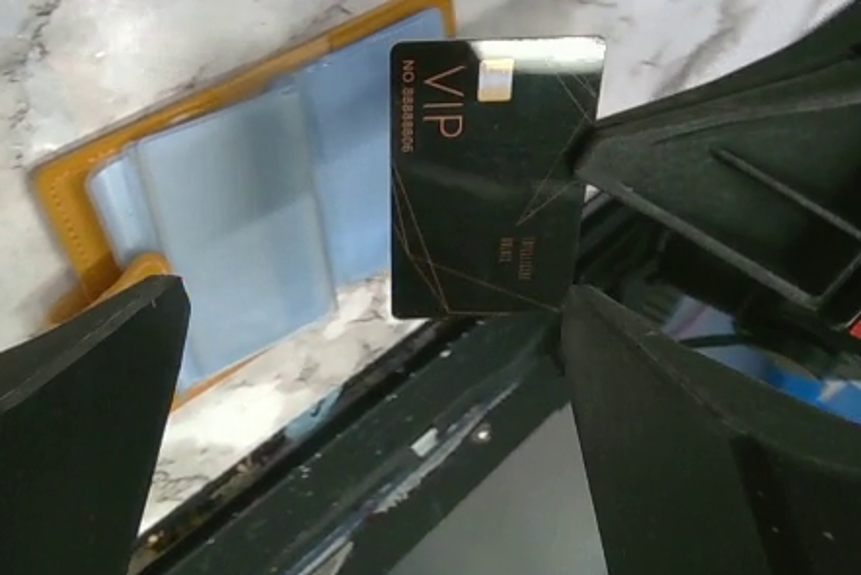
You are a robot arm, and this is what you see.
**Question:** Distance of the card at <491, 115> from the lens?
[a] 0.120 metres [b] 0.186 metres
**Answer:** b

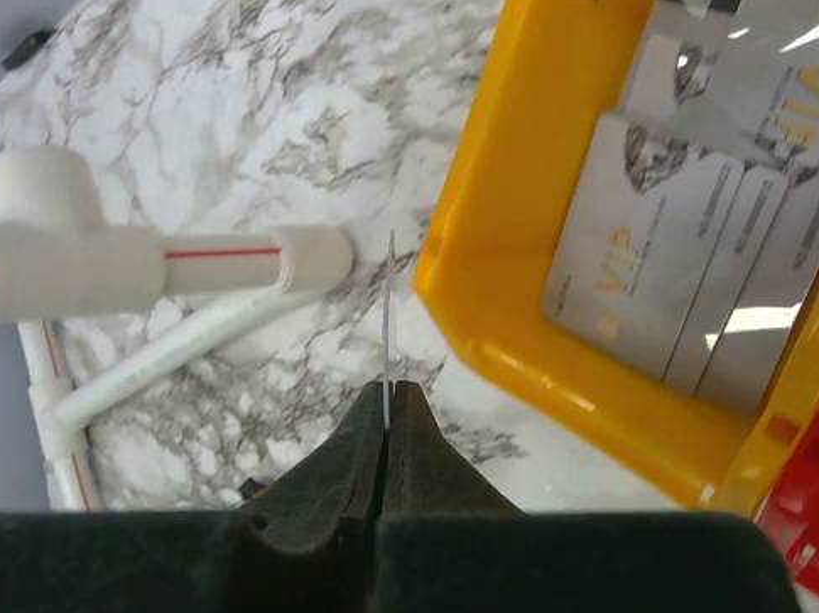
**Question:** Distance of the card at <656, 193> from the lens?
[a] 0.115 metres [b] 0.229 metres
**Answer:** b

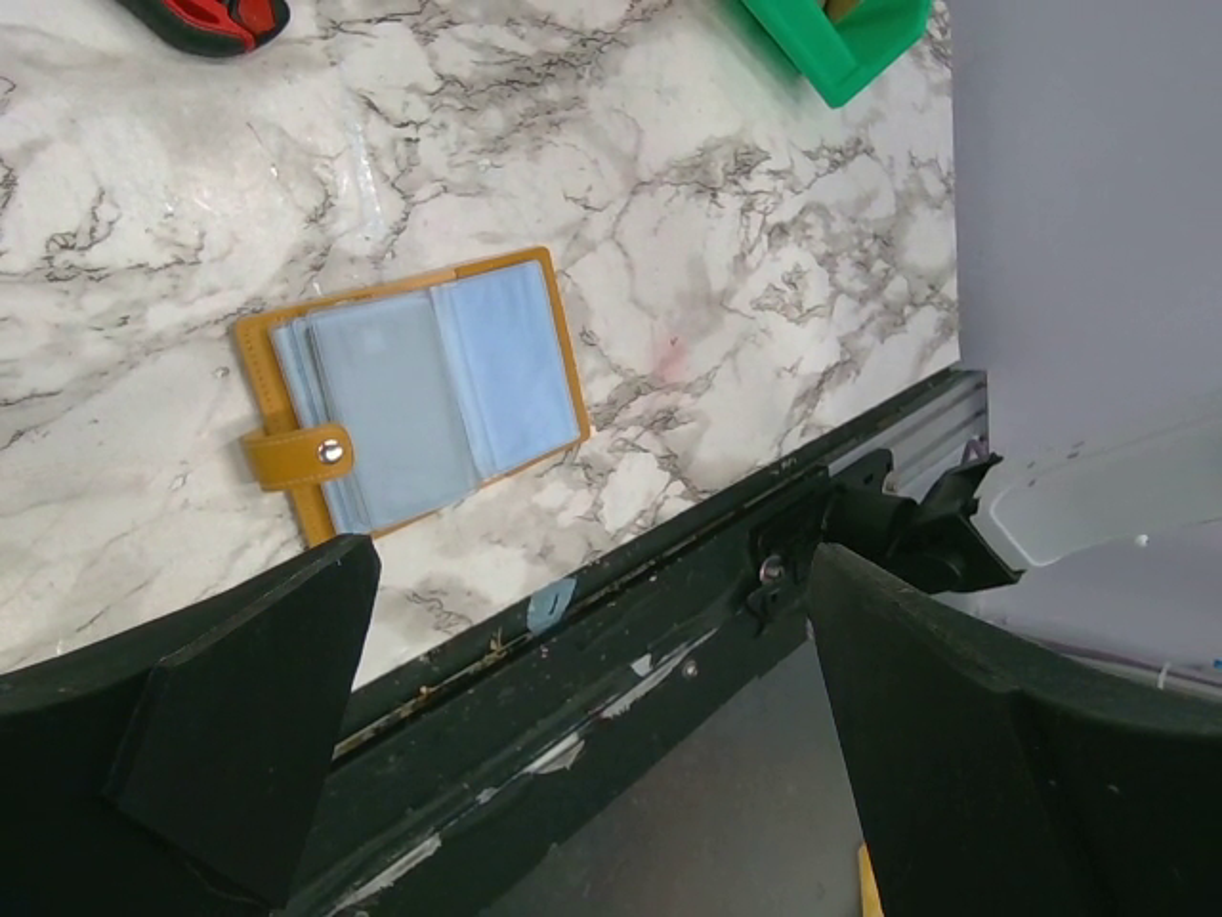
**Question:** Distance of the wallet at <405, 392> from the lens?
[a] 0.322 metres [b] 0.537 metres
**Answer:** a

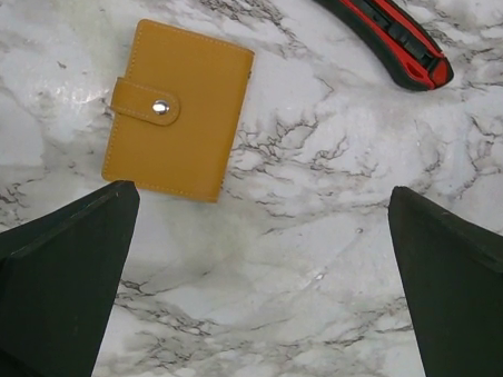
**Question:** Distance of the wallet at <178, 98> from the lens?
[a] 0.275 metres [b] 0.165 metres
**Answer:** a

